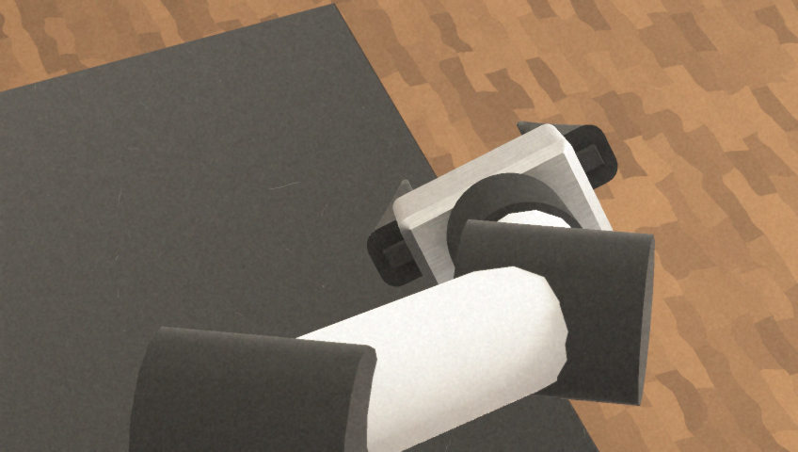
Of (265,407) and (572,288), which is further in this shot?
(572,288)

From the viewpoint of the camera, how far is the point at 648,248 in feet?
2.479

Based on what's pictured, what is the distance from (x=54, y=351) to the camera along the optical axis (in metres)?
1.502

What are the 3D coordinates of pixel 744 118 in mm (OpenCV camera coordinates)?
(401, -125, 2629)

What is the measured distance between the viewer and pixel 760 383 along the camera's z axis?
232.2 centimetres

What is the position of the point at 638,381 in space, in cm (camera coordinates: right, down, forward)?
(7.9, 5.2, 75.0)

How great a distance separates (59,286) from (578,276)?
0.849 metres

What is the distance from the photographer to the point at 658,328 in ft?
7.835

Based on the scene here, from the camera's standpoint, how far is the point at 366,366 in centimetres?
67.4

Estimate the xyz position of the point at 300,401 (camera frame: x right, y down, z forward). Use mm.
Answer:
(-28, 51, 653)

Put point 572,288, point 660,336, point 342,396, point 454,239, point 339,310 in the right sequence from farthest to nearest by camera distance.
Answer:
point 660,336 > point 339,310 > point 454,239 > point 572,288 > point 342,396

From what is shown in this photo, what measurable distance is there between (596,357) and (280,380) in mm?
134

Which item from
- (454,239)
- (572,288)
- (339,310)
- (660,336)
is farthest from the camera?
(660,336)

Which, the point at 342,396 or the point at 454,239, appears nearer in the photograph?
the point at 342,396

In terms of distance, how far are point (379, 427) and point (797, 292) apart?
70.13 inches

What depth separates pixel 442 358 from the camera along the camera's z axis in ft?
2.321

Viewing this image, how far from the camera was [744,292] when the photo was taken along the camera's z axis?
2.420 m

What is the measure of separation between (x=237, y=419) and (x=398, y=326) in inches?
2.94

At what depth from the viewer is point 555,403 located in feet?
4.739

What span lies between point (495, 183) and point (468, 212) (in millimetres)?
22

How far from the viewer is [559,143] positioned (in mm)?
912

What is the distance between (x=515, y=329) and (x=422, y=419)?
0.162 ft

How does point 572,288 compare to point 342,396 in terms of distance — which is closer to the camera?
point 342,396
